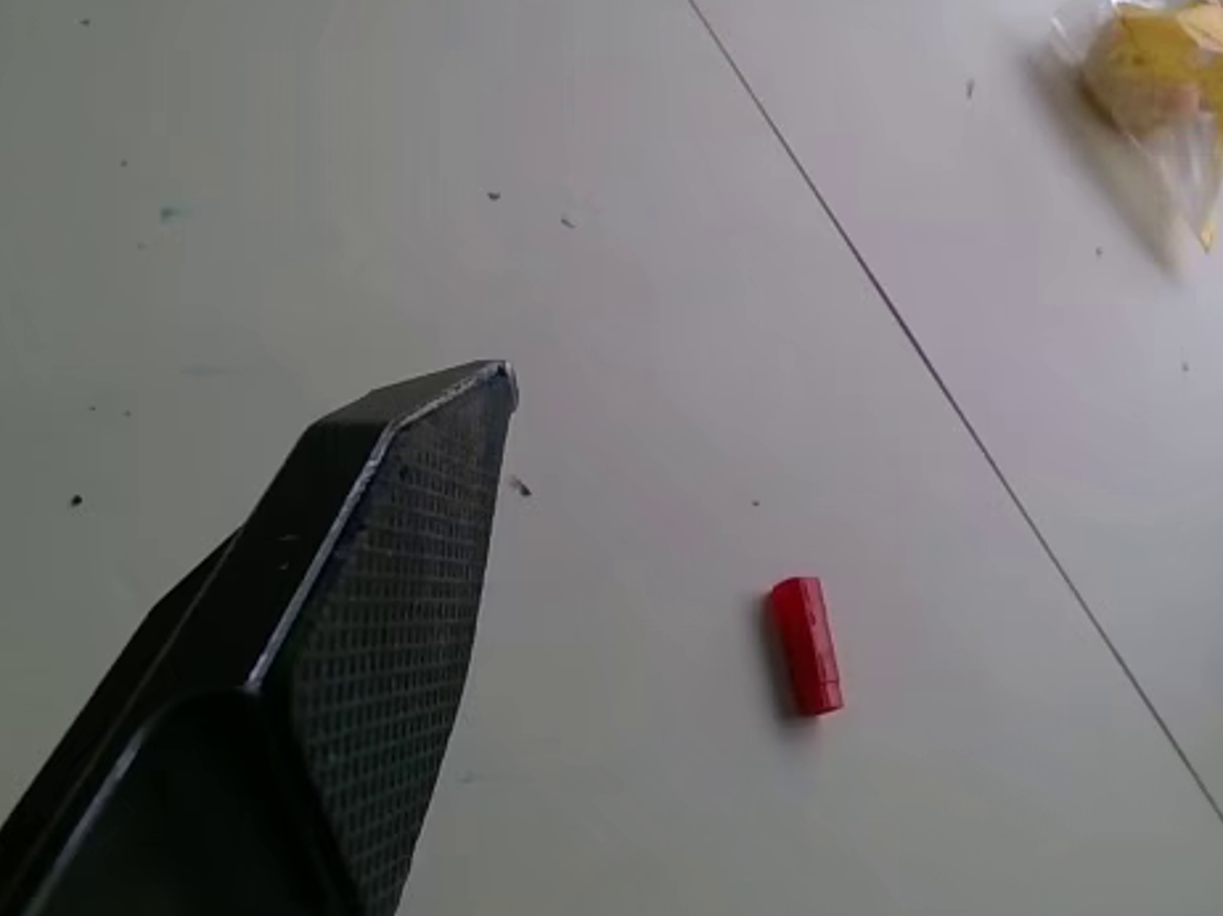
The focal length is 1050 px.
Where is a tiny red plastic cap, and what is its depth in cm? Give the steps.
Location: (800, 644)
Opposite edges: (790, 578), (817, 716)
Apparent size = √((817 − 790)² + (716 − 578)²) = 141 px
Physical size ≈ 2.8 cm
Depth = focal length × physical size ÷ apparent size = 1050 × 2.8 ÷ 141 = 20.9 cm
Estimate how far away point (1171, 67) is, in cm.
46.1
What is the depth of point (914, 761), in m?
0.22
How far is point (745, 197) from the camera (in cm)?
29.6
